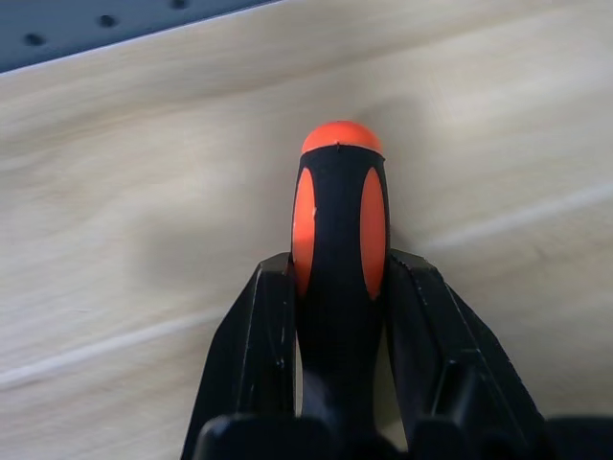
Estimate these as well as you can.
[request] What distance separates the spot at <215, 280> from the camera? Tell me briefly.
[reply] That's 4.2 inches.
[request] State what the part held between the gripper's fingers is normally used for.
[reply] Gripping a hand tool.
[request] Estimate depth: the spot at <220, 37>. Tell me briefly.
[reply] 5.2 inches.
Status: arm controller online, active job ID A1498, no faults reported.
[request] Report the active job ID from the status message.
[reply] A1498
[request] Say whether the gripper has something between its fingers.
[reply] Yes, it does.
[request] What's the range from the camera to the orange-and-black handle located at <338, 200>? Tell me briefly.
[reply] About 3.6 inches.
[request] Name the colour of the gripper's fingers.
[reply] The gripper's fingers are black.
